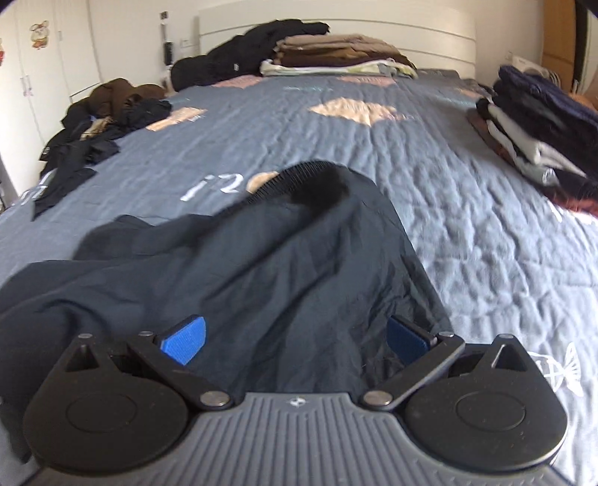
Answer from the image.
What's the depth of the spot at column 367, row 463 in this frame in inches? Approximately 1.5 inches
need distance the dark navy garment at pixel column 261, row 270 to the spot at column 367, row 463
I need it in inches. Approximately 6.8 inches
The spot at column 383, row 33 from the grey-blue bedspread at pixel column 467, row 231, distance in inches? Approximately 59.1 inches
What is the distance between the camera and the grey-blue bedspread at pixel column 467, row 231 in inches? Approximately 10.7 inches
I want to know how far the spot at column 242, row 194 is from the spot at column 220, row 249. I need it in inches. Approximately 6.1 inches
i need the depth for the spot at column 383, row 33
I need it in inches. Approximately 44.8 inches
